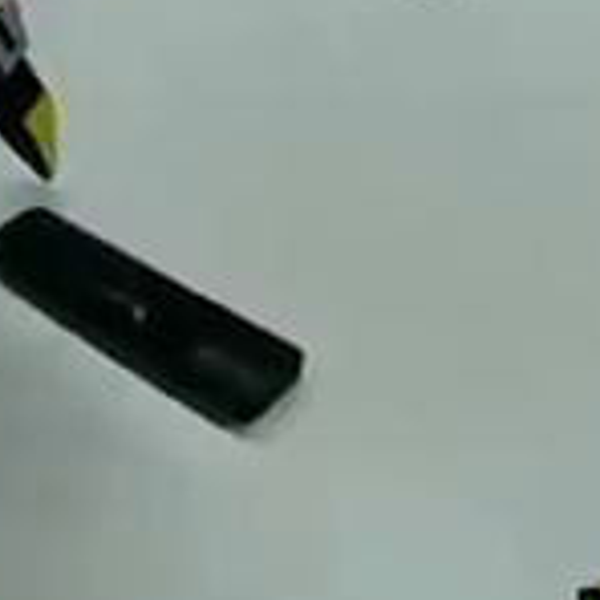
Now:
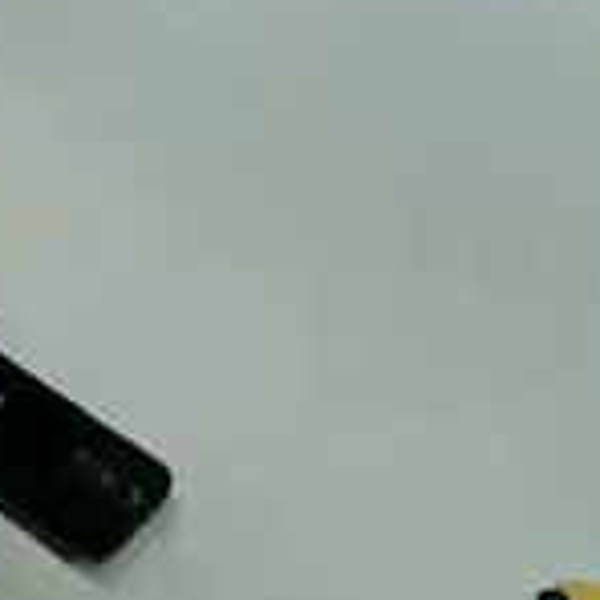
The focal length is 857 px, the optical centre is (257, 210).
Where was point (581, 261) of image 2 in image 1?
[533, 277]
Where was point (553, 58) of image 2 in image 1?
[490, 85]
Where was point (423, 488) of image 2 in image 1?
[398, 508]
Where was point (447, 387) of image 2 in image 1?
[413, 410]
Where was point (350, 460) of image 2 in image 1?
[325, 488]
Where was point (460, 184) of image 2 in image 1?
[408, 216]
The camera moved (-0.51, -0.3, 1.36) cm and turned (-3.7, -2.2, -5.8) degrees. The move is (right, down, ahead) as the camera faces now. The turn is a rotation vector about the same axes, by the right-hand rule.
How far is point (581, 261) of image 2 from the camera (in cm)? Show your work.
Match in image 1: (533, 277)
Lens distortion: too large to triangulate
Estimated depth ~ 34.2 cm
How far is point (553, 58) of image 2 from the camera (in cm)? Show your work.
Match in image 1: (490, 85)
Lens distortion: too large to triangulate
Estimated depth ~ 46.5 cm
